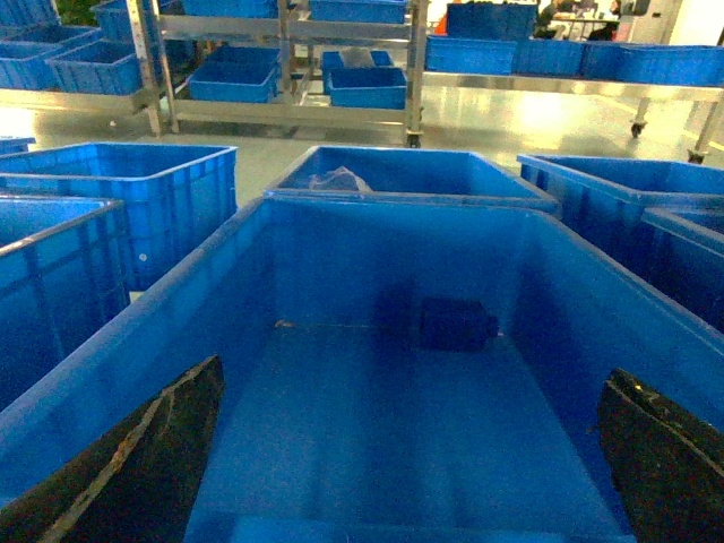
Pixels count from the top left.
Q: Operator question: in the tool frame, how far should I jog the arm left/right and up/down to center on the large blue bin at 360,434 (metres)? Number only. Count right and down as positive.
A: [-0.018, 0.246]
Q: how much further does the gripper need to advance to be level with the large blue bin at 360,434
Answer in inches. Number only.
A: 7.8
